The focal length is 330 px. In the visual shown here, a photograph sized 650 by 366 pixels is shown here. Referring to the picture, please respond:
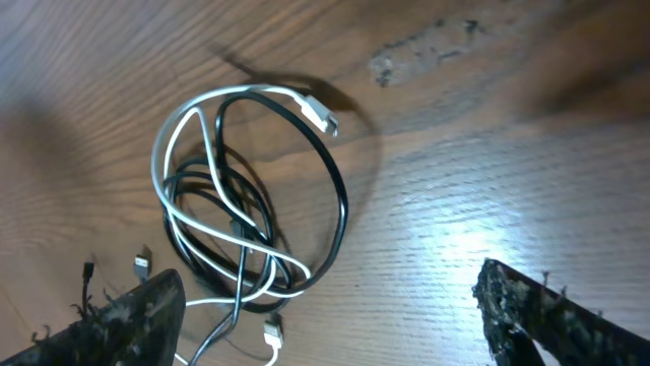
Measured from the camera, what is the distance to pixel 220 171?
21.9 cm

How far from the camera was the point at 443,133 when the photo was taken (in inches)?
5.63

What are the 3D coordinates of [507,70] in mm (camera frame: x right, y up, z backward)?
(70, 42, -123)

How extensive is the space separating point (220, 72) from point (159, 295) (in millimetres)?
142

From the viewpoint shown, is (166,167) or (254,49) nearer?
(254,49)

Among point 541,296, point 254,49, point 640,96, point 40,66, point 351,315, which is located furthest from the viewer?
point 40,66

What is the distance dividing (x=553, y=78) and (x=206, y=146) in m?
0.183

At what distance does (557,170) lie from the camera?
0.127m

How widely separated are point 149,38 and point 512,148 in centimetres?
22.2

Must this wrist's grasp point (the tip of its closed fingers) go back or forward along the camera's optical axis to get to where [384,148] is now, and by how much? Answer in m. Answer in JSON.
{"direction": "forward", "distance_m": 0.065}

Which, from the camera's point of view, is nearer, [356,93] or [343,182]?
[356,93]

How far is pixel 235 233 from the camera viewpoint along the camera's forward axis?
0.235 meters

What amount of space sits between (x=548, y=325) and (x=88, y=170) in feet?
1.259

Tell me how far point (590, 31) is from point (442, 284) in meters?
0.124

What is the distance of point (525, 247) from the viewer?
0.143 metres

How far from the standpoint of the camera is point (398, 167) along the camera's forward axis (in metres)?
0.159

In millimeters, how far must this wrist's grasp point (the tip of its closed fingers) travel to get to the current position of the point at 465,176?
89

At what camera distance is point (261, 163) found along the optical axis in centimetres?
20.4

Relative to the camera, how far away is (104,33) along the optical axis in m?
0.236

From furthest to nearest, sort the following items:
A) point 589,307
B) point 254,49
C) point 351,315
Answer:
point 351,315
point 254,49
point 589,307

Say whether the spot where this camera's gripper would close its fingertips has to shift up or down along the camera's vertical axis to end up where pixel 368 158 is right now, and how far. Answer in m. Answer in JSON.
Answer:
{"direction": "up", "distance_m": 0.047}

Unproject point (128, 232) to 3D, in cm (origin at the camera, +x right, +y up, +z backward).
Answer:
(-19.7, -5.2, -33.3)

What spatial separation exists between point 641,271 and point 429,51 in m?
0.118

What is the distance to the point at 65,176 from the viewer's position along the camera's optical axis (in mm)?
361

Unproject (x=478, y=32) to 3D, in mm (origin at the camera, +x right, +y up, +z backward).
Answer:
(59, 56, -123)

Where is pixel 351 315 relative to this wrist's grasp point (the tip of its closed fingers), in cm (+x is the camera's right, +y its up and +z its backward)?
(2.0, -5.2, -11.9)

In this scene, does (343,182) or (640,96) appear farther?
(343,182)
